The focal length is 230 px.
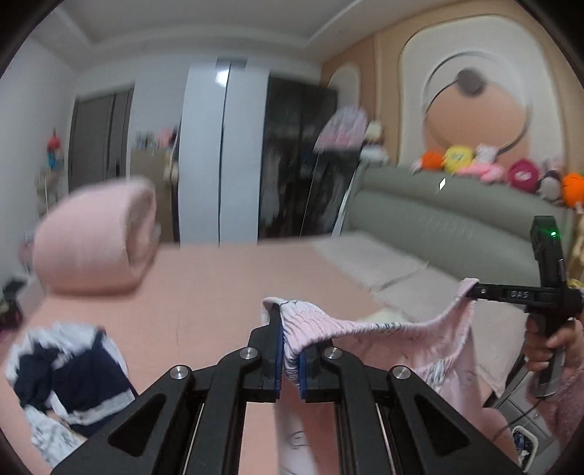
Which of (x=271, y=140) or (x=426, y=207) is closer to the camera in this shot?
(x=426, y=207)

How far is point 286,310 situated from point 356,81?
6.919 ft

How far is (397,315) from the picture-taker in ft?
2.312

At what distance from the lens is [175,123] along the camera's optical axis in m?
1.629

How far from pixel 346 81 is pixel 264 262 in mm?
1795

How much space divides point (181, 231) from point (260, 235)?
0.722m

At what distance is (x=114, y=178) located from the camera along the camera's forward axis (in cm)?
162.3

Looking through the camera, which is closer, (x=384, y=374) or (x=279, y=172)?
(x=384, y=374)

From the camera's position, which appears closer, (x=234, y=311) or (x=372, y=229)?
(x=234, y=311)

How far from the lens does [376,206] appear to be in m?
1.383

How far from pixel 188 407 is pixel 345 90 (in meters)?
2.251

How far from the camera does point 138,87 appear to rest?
1357 millimetres

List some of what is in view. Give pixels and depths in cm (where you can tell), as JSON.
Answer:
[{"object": "bed", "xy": [204, 288], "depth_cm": 82.8}, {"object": "pink garment", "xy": [365, 325]}]

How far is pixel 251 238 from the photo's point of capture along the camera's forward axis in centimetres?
201.3

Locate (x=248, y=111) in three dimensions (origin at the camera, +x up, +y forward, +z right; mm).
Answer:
(1108, 1598, -340)

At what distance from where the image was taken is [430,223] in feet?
3.325

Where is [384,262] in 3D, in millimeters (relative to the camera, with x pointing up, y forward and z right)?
(-81, 1070, 481)

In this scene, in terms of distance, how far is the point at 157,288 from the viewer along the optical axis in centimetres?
78.4
